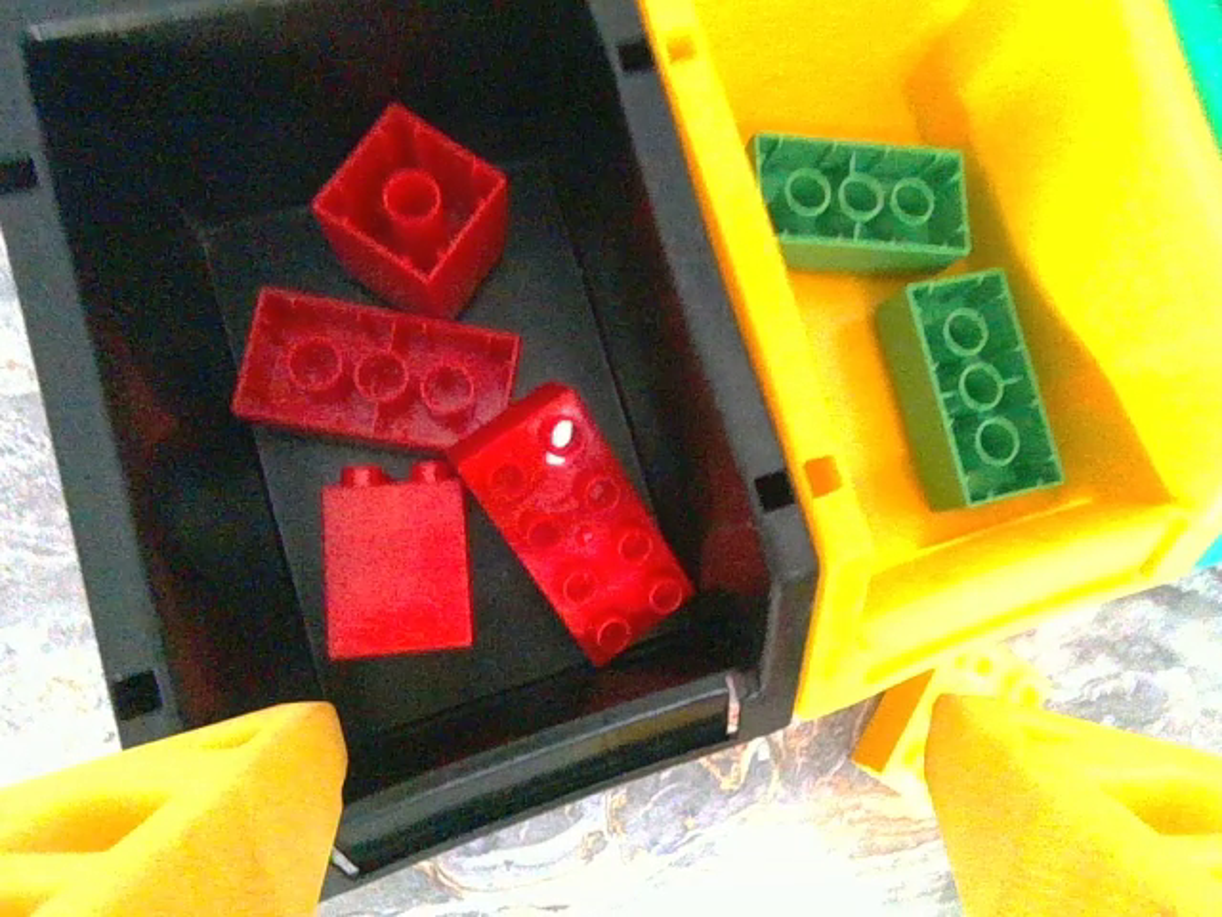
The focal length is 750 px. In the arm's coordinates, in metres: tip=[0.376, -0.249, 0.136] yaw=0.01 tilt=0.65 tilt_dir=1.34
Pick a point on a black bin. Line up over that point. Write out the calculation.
Black bin: at (58, 383)
Spot straight below the gripper: (560, 664)
Offset right in the image ≈ -0.089 m
Offset up in the image ≈ 0.053 m
Image right, in the arm's axes = (cos(yaw), sin(yaw)) = (cos(0.01), sin(0.01)) = (1.000, 0.010)
Image up, in the arm's axes = (-sin(yaw), cos(yaw)) = (-0.010, 1.000)
Move = offset right × image right + offset up × image up = -0.089 × (1.000, 0.010) + 0.053 × (-0.010, 1.000) = (-0.090, 0.052) m
Target = tip + move = (0.376, -0.249) + (-0.090, 0.052) = (0.286, -0.197) m
Length of the move = √((-0.090)² + 0.052²) = 0.104 m
Already lined up (within 0.02 m)? 0.104 ≥ 0.02, so no
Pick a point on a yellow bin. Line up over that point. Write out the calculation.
Yellow bin: at (860, 593)
Spot straight below the gripper: (560, 664)
Offset right in the image ≈ 0.054 m
Offset up in the image ≈ 0.018 m
Image right, in the arm's axes = (cos(yaw), sin(yaw)) = (cos(0.01), sin(0.01)) = (1.000, 0.010)
Image up, in the arm's axes = (-sin(yaw), cos(yaw)) = (-0.010, 1.000)
Move = offset right × image right + offset up × image up = 0.054 × (1.000, 0.010) + 0.018 × (-0.010, 1.000) = (0.054, 0.019) m
Target = tip + move = (0.376, -0.249) + (0.054, 0.019) = (0.430, -0.230) m
Length of the move = √(0.054² + 0.019²) = 0.057 m
Already lined up (within 0.02 m)? 0.057 ≥ 0.02, so no
